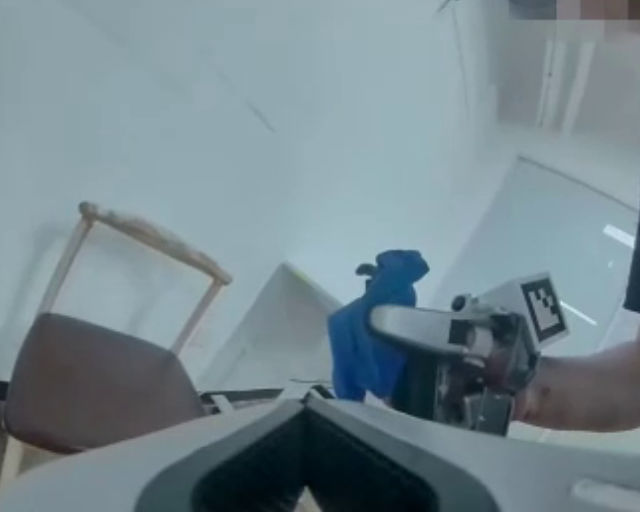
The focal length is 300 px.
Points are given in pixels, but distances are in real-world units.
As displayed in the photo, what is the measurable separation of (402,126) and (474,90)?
842mm

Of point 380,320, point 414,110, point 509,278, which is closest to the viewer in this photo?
point 380,320

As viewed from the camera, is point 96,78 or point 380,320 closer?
point 380,320

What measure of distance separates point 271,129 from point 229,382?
3.675ft

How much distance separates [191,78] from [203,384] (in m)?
1.159

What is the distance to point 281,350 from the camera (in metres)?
1.465

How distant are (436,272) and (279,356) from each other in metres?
1.256

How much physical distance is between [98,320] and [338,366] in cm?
80.0

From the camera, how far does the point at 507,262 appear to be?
1897 mm

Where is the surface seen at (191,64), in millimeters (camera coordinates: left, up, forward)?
(288, 446, 585)

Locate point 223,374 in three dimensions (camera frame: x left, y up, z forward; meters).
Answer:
(0.428, -0.534, 1.247)

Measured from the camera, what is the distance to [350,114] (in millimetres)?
1030

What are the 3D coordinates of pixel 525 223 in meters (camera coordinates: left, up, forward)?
(-1.462, 0.233, 1.922)

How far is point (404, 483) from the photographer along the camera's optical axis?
0.063m

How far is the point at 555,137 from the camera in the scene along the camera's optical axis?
198.0cm

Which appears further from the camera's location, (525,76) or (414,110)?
(525,76)

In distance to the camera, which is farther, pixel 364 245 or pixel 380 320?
pixel 364 245

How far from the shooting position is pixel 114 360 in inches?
21.47

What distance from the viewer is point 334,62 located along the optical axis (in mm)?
868

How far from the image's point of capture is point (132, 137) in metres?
0.573

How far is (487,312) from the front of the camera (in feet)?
0.785

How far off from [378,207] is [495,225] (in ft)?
3.694

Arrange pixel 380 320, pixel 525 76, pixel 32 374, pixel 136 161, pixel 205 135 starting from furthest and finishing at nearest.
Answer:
1. pixel 525 76
2. pixel 205 135
3. pixel 136 161
4. pixel 32 374
5. pixel 380 320
